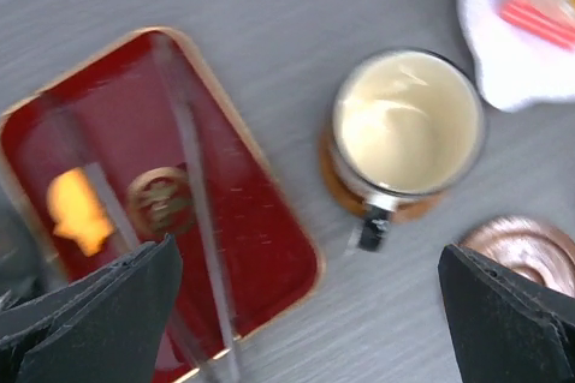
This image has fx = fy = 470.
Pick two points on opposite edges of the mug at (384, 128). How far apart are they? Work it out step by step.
Actual size: about 8.5 cm
Edges: (344, 82), (439, 192)
Size in the image = sqrt((439 - 344)^2 + (192 - 82)^2) = 145 px
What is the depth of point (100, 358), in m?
0.097
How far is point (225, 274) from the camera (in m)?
0.353
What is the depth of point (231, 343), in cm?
34.4
